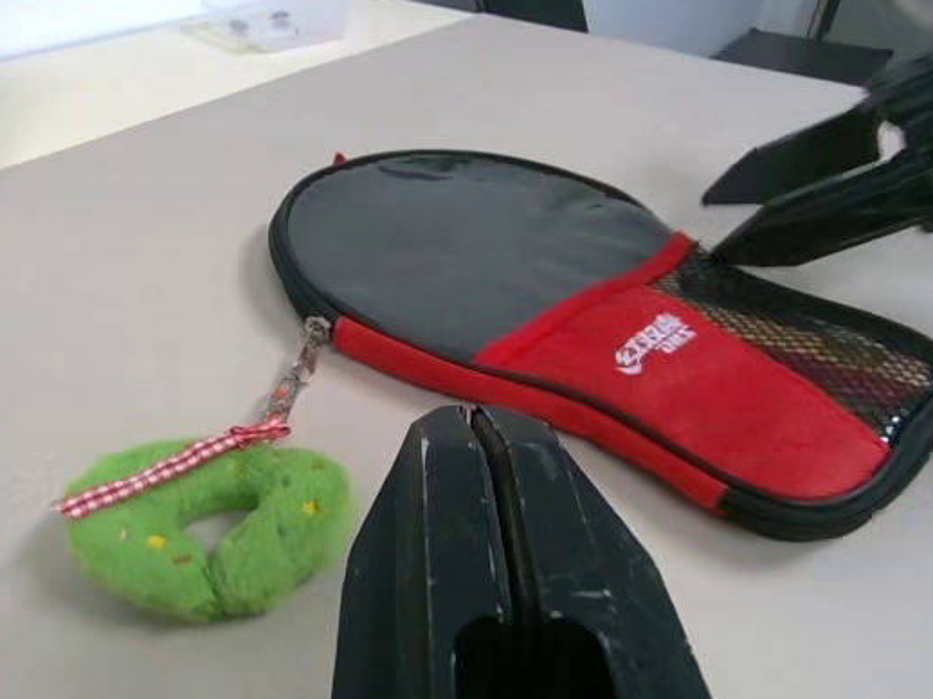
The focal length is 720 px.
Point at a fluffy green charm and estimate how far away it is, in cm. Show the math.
Location: (135, 546)
Edges: (112, 588), (348, 488)
Size in pixels = sqrt((348 - 112)^2 + (588 - 488)^2) = 256 px
True size: about 6.5 cm
Depth = focal length * true size / size in pixels = 720 * 6.5 / 256 = 18.3 cm
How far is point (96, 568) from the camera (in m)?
0.17
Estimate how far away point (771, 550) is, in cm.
21.0
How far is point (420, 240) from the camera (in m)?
0.31
